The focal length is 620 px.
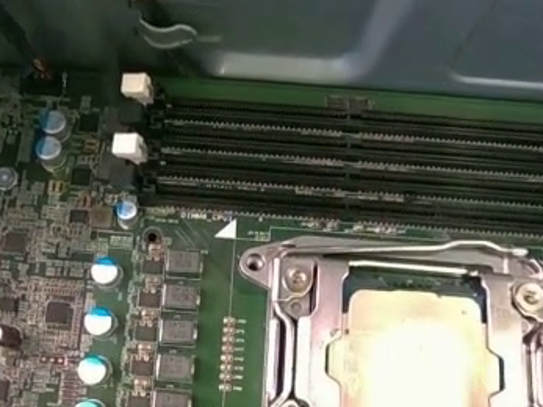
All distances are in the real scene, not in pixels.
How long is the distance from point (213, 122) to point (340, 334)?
79mm

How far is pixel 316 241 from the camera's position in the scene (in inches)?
7.74

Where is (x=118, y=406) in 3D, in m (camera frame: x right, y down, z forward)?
(-0.045, 0.060, 0.177)

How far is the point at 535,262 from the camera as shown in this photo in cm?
20.1

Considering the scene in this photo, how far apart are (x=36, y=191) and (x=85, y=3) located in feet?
0.200

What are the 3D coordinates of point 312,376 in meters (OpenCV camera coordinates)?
(0.011, 0.050, 0.180)

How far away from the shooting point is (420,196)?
0.674 feet

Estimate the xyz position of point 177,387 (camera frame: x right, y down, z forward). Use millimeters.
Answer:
(-28, 54, 179)

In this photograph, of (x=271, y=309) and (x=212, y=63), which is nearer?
(x=271, y=309)

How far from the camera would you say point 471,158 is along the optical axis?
20.9 cm

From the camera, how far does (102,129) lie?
7.98 inches

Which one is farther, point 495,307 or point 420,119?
point 420,119

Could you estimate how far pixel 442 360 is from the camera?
183 millimetres

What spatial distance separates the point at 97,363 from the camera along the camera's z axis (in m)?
0.172

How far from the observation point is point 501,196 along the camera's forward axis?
0.206m

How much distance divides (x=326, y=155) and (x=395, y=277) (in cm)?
4.4

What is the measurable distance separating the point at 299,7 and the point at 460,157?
0.238 ft

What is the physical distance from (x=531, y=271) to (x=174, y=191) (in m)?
0.112

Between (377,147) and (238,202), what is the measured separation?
0.161ft

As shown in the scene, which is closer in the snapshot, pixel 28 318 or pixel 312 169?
pixel 28 318

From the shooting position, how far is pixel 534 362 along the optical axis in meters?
0.189
